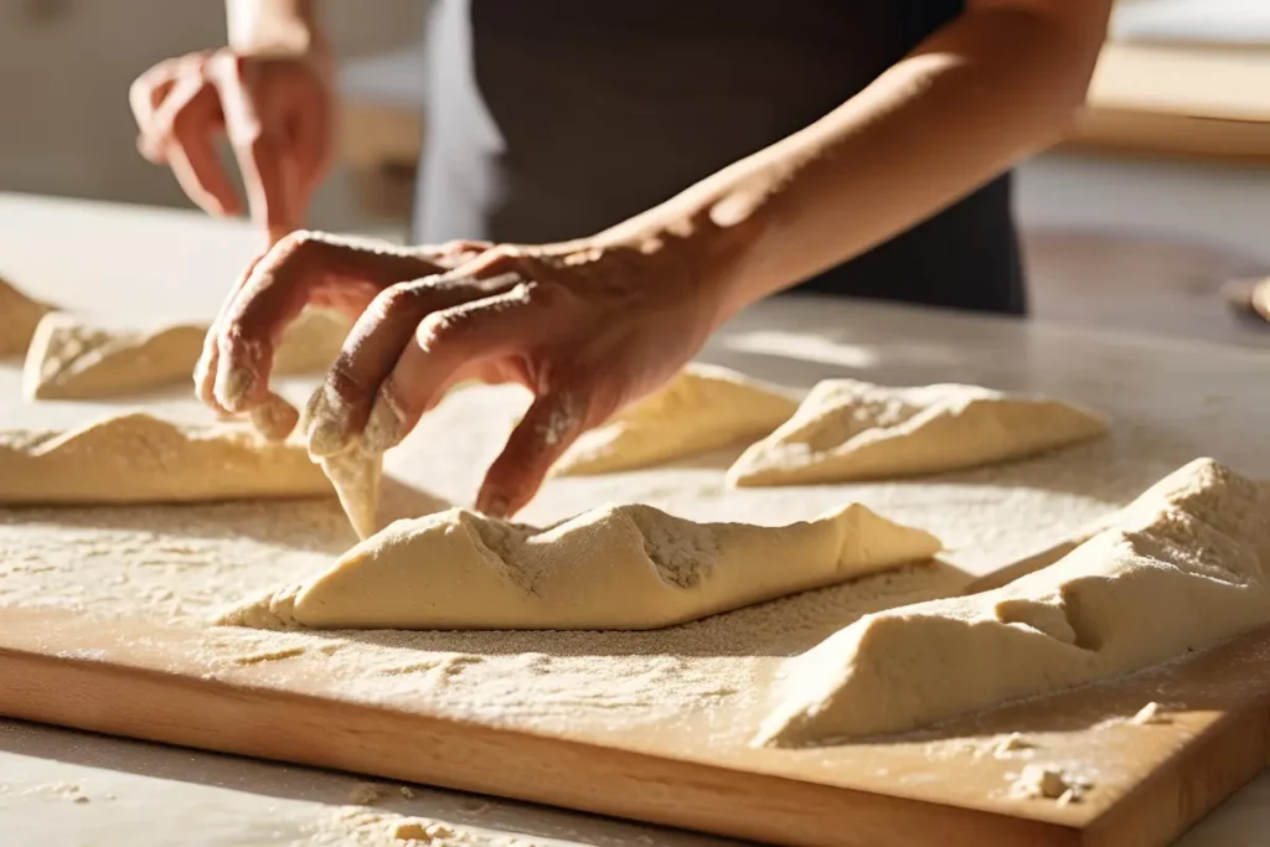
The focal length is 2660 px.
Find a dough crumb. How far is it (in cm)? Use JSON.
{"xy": [1048, 785], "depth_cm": 71.9}
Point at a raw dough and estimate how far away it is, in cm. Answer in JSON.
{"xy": [583, 571], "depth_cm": 82.5}
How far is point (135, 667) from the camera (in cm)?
78.7
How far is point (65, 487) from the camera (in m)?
0.929
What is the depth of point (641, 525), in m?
0.848
